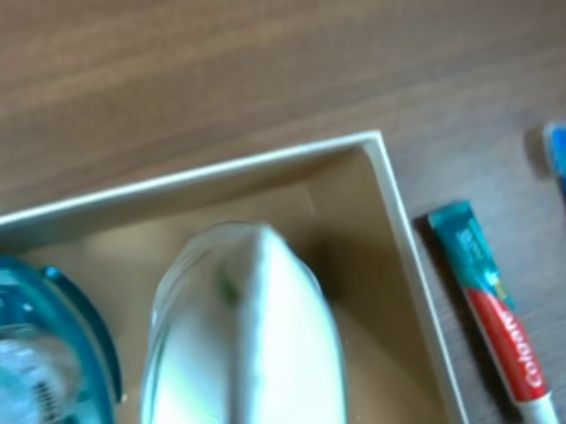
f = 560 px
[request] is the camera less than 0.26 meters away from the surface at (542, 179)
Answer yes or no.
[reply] No.
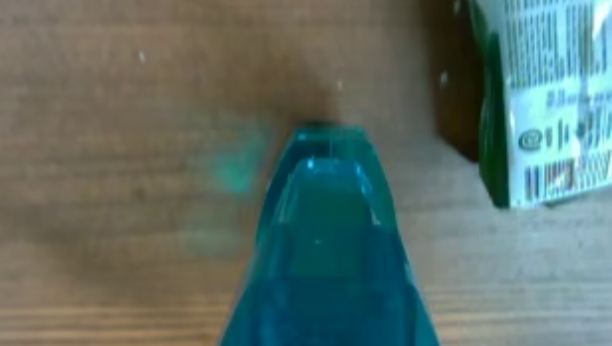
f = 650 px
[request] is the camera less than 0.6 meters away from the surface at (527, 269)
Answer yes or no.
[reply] Yes.
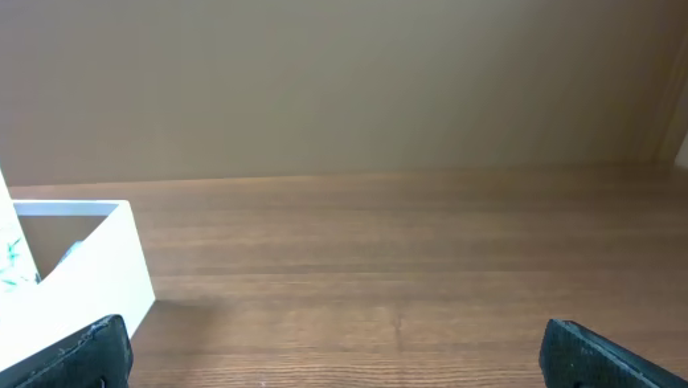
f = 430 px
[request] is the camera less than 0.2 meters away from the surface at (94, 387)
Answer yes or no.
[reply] Yes.
